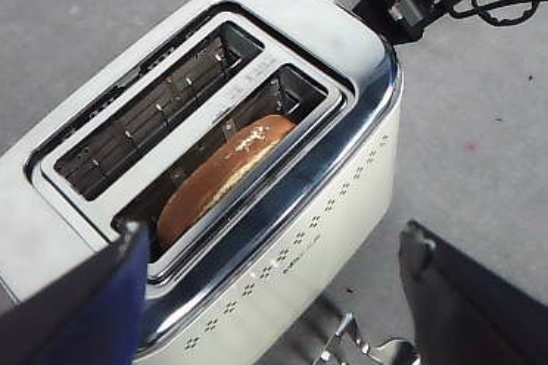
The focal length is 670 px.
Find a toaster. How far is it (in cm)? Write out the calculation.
Pixel: (260, 44)
Endpoints: (100, 71), (320, 290)
Apparent size = √((320 − 100)² + (290 − 71)²) = 310 px
True size ≈ 21.1 cm
Distance from the camera = focal length × true size / apparent size = 670 × 21.1 / 310 = 45.6 cm
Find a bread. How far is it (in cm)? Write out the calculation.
Pixel: (243, 150)
Endpoints: (158, 232), (279, 115)
Apparent size = √((279 − 158)² + (232 − 115)²) = 168 px
True size ≈ 9.5 cm
Distance from the camera = focal length × true size / apparent size = 670 × 9.5 / 168 = 37.9 cm
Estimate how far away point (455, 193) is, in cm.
53.5
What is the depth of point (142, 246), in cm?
12.2
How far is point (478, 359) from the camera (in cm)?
9.5
